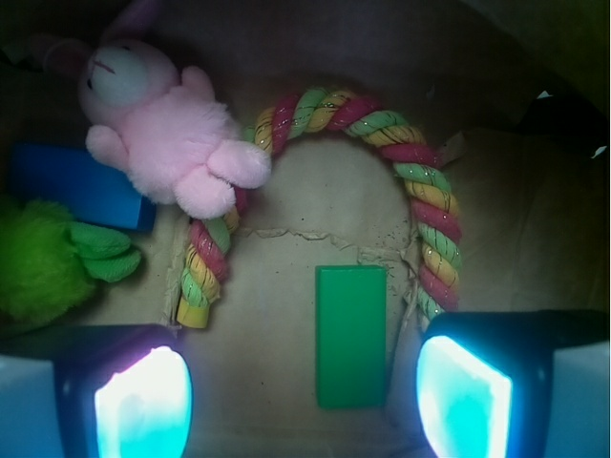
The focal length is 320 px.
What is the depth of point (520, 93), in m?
0.14
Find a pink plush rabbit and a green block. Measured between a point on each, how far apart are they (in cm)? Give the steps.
Pink plush rabbit: pixel (159, 129), depth ≈ 10.7 cm
Green block: pixel (350, 291), depth ≈ 14.1 cm
Offset in the image plane ≈ 9.5 cm
Depth offset = 14.1 - 10.7 = 3.4 cm
Distance = √(offset in the image plane² + depth offset²) = √(9.5² + 3.4²) = 10.1 cm
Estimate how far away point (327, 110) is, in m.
0.14
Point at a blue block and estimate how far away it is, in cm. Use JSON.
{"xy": [55, 174], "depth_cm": 13.0}
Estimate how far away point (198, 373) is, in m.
0.15
